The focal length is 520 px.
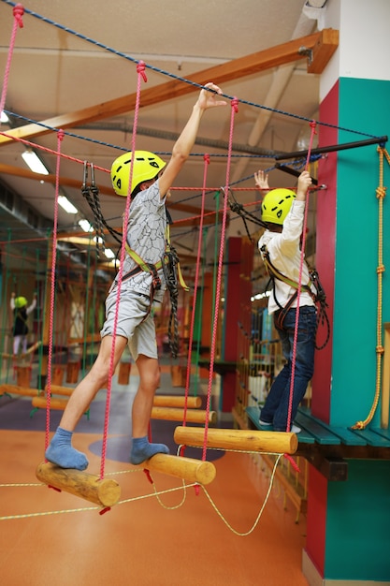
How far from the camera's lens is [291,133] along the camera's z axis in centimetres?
543

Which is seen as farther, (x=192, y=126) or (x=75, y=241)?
(x=75, y=241)

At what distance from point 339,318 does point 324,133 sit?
1107 mm

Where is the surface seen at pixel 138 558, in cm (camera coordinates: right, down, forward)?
(-32, 149, 290)

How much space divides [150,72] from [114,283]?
2.76 metres

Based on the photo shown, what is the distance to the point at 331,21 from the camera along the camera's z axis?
3.01 metres

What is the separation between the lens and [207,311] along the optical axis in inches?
487

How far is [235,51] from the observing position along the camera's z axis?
4016mm

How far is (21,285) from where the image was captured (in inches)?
580

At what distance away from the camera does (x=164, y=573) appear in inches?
108

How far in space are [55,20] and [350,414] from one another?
3.28 metres

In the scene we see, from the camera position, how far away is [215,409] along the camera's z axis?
25.1 ft

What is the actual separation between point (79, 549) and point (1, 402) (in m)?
5.23

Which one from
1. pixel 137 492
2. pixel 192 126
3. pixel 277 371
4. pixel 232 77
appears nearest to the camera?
pixel 192 126

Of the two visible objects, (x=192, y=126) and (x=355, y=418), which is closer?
(x=192, y=126)

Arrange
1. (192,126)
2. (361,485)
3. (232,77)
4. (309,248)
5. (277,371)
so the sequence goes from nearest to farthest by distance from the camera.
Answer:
1. (192,126)
2. (361,485)
3. (232,77)
4. (277,371)
5. (309,248)

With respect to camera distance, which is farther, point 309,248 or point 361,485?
point 309,248

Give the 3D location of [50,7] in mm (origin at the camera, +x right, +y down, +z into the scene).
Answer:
(-977, -1939, 3500)

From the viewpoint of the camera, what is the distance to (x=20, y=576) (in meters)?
2.64

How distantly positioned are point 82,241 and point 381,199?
4.72m

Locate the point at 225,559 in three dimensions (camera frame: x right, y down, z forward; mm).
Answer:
(176, 1521, 2947)

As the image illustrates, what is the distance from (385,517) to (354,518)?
168 mm

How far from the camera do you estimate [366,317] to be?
9.12ft
